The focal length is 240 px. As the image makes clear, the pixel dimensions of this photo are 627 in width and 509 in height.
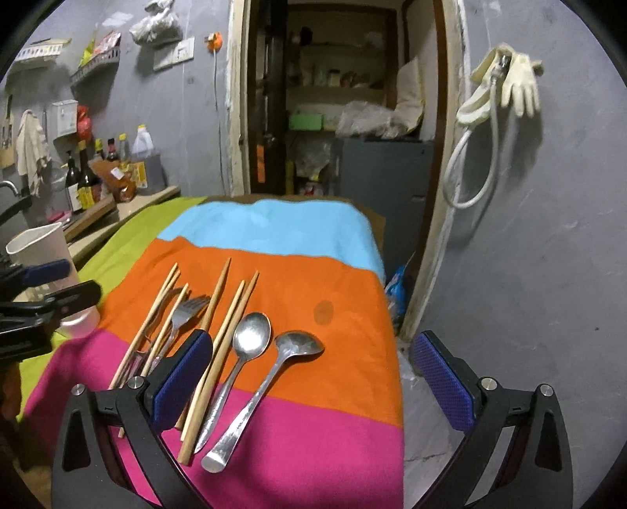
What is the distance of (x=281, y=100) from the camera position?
1.253 meters

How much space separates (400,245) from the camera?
121.4 centimetres

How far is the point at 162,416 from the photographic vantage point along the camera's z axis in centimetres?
5.6

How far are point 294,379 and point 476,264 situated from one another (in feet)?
2.562

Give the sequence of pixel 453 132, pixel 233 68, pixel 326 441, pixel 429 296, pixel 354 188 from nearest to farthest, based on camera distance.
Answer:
pixel 326 441
pixel 233 68
pixel 453 132
pixel 429 296
pixel 354 188

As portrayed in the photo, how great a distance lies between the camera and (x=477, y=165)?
601 mm

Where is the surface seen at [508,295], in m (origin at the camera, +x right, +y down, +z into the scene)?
(0.553, 0.095, 0.505)

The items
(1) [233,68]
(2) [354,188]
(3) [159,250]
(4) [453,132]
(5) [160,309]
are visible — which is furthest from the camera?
(2) [354,188]

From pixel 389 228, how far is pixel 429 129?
636 mm

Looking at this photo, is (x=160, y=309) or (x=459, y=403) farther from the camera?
(x=160, y=309)

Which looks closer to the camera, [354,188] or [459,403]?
[459,403]

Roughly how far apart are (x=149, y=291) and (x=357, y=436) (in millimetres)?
278

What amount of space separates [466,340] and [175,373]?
905 millimetres

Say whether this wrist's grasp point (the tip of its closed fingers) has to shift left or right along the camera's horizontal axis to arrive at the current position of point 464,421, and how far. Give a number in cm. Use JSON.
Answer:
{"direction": "right", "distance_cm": 4.9}

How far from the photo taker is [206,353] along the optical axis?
0.328 ft

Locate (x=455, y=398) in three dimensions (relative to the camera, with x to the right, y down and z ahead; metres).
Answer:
(0.051, 0.049, 0.064)

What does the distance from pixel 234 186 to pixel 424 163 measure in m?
0.863

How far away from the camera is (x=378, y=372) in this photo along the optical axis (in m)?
0.181

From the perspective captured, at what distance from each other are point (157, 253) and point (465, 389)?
38.7 centimetres

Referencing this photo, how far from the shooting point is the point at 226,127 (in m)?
0.644

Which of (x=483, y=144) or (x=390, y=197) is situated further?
(x=390, y=197)

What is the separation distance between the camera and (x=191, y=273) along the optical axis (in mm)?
289

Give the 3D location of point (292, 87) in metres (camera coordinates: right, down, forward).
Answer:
(-0.147, -1.381, 1.541)

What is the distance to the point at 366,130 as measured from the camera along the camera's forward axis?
1.023 m

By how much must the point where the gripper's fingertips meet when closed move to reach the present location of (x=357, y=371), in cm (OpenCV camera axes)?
(3.7, 5.3, 5.0)

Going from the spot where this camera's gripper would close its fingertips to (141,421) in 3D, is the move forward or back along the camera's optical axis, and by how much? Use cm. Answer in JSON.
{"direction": "back", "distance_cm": 8.4}

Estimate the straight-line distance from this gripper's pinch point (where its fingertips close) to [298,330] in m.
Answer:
0.088
